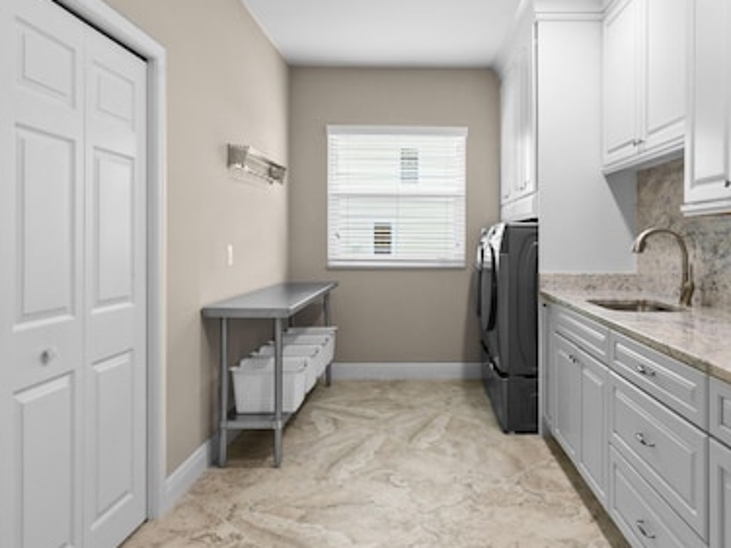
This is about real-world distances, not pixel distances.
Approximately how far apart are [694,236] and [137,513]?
285 cm

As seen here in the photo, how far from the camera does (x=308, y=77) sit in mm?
5203

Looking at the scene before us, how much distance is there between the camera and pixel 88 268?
7.07 feet

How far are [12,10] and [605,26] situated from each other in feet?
9.77

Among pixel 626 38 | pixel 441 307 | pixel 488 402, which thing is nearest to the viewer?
pixel 626 38

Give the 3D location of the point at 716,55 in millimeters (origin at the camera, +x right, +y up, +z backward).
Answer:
(1274, 790, -2061)

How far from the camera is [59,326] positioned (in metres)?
1.98

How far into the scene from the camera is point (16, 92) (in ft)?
5.80

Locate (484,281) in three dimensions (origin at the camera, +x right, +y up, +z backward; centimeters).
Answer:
(84, -6, -410)

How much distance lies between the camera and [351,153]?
17.2ft

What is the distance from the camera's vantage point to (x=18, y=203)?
1.79m

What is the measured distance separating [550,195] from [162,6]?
2.24 m

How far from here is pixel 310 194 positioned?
524 cm

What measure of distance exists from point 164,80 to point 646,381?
7.41 feet

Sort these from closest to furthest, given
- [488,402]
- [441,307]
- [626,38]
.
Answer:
[626,38] → [488,402] → [441,307]

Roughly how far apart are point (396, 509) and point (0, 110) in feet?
6.78

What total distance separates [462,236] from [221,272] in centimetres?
237

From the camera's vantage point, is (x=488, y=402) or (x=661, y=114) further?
(x=488, y=402)

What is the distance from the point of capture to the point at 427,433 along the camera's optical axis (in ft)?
12.0

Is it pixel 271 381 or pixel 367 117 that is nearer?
pixel 271 381

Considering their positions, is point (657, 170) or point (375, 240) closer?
point (657, 170)

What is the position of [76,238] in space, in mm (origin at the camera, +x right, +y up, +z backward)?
(-942, 114, -2073)

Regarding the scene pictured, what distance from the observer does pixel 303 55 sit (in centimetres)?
490
